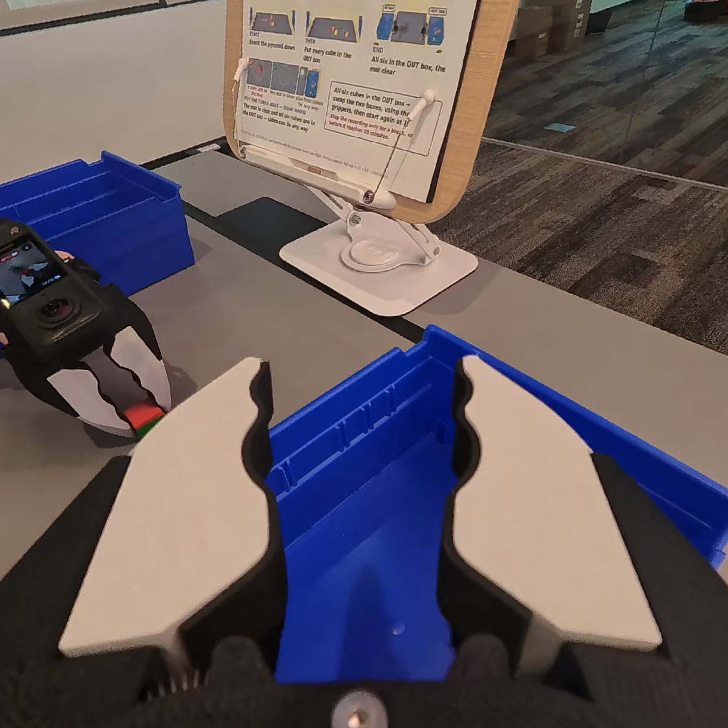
<question>For the point at x=413, y=486 and the point at x=330, y=48, which is farther from the camera?</question>
<answer>the point at x=330, y=48</answer>
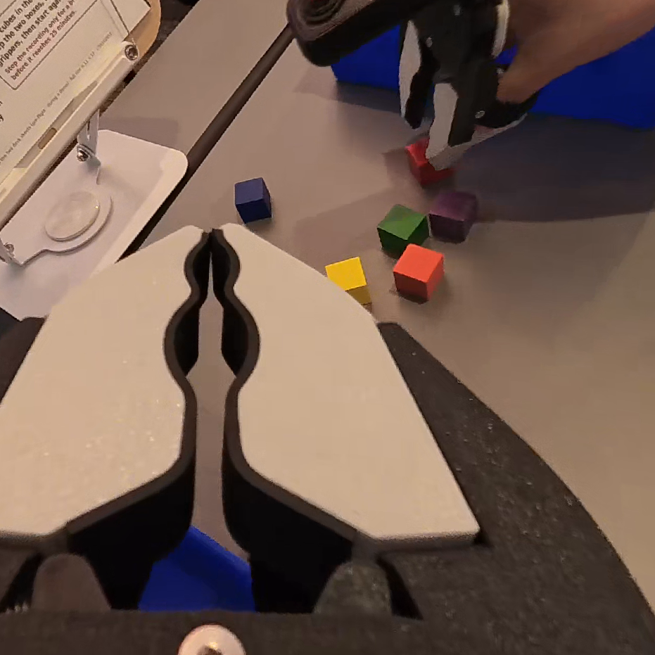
<question>For the point at x=181, y=266 and the point at x=13, y=113, which is farther from the camera?</question>
<answer>the point at x=13, y=113</answer>
